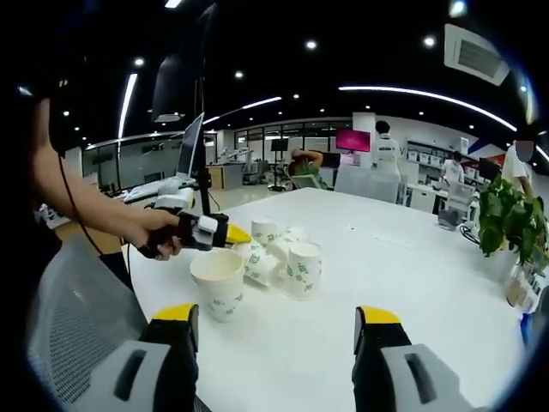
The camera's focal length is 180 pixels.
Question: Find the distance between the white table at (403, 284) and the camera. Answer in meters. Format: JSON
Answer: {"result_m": 0.296}

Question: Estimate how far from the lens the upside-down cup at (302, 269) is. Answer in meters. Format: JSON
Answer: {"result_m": 0.273}

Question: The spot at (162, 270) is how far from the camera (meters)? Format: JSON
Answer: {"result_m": 0.343}

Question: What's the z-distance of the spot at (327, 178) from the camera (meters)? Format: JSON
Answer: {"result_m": 4.299}

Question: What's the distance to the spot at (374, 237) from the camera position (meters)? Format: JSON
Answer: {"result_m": 0.516}

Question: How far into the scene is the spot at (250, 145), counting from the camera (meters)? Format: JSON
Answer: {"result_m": 5.609}

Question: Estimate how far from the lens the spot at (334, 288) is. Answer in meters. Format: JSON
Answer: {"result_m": 0.310}

